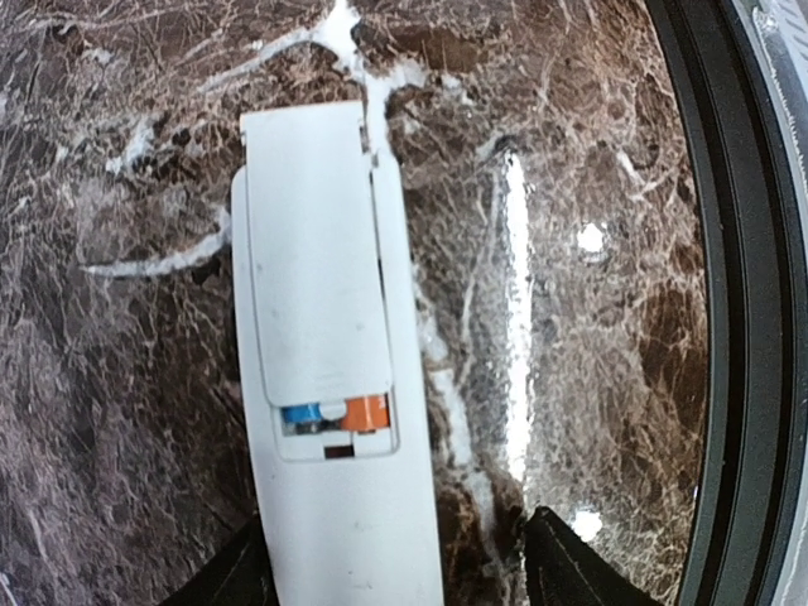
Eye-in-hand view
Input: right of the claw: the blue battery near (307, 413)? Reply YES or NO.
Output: NO
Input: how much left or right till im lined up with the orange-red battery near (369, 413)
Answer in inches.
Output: Left: 0.3 inches
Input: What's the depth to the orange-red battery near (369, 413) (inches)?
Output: 3.1 inches
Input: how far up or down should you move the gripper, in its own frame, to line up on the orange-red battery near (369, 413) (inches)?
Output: Up: 1.4 inches
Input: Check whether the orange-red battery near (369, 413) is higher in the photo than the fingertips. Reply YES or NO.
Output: YES
